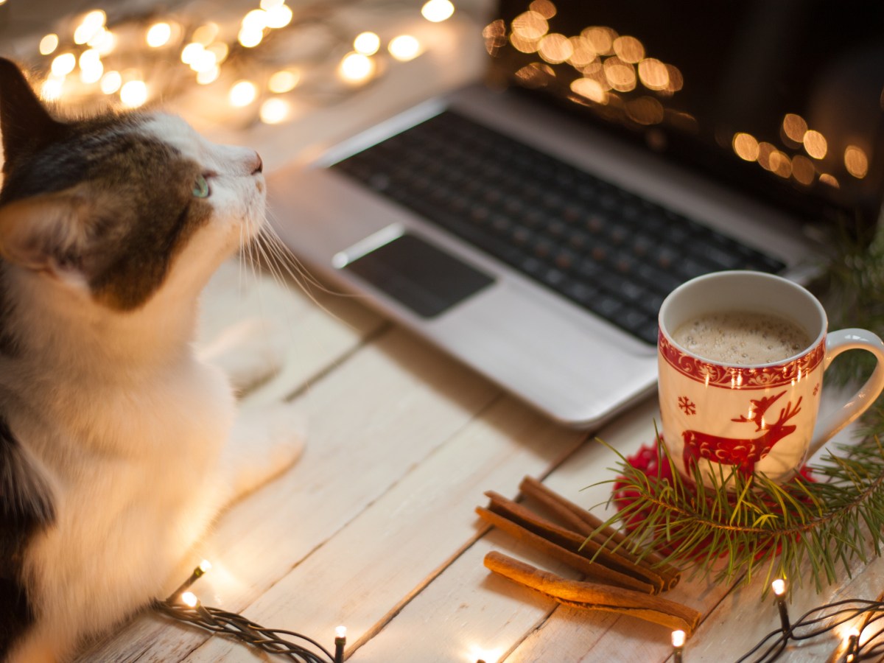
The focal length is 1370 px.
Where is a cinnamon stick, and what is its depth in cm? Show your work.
Pixel: (596, 595)
Edges: (485, 563), (698, 623)
Apparent size = sqrt((698 - 485)^2 + (623 - 563)^2) = 221 px
Actual size ≈ 9.4 cm
Distance = focal length * actual size / apparent size = 1370 * 9.4 / 221 = 58.3 cm
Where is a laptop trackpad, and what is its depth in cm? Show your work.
Pixel: (418, 275)
Edges: (349, 262), (487, 286)
Apparent size = sqrt((487 - 349)^2 + (286 - 262)^2) = 140 px
Actual size ≈ 7.4 cm
Distance = focal length * actual size / apparent size = 1370 * 7.4 / 140 = 72.4 cm
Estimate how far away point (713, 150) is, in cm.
74.2
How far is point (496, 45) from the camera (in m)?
0.833
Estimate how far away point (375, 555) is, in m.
0.613
